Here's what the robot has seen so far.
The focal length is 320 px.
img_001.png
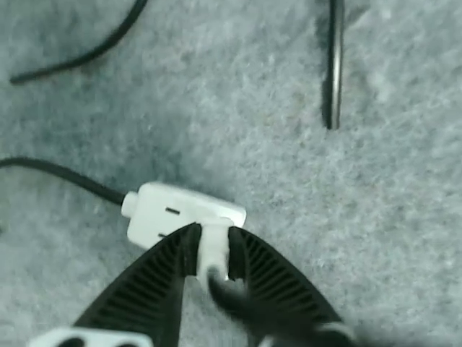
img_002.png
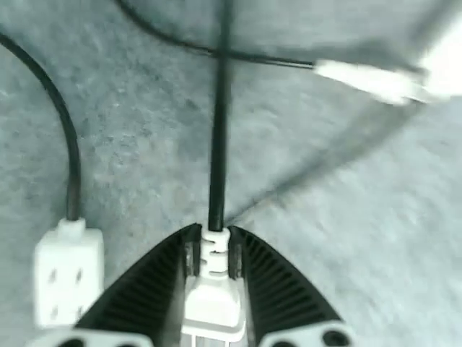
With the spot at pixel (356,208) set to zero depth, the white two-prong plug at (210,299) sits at -5.1 cm.
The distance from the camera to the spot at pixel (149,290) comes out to 9.2 cm.
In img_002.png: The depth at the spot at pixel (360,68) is 14.6 cm.
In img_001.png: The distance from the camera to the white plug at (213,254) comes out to 10.8 cm.
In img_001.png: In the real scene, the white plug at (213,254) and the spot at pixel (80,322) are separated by 4.3 cm, point to point.
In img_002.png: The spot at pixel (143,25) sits 14.3 cm from the camera.
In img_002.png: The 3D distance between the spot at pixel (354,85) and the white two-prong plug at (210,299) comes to 11.2 cm.
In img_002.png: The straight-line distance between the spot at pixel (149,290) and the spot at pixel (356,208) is 12.4 cm.
